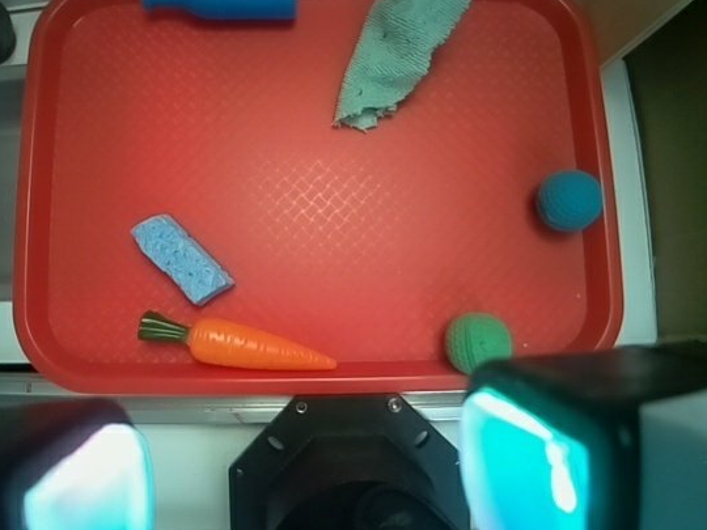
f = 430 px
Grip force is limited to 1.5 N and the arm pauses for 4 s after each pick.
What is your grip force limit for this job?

My grip force limit is 1.5 N.

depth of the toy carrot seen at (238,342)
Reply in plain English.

That's 27.9 centimetres.

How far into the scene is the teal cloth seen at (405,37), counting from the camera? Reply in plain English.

Maybe 30.1 centimetres.

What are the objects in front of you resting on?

They are resting on a red tray with a textured surface and a raised rim.

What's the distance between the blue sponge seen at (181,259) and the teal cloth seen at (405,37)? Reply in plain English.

My estimate is 21.9 centimetres.

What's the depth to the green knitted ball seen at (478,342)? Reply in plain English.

Around 28.5 centimetres.

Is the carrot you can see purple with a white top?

No, the carrot is orange with a green top.

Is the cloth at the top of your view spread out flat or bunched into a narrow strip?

The cloth is bunched into a narrow strip.

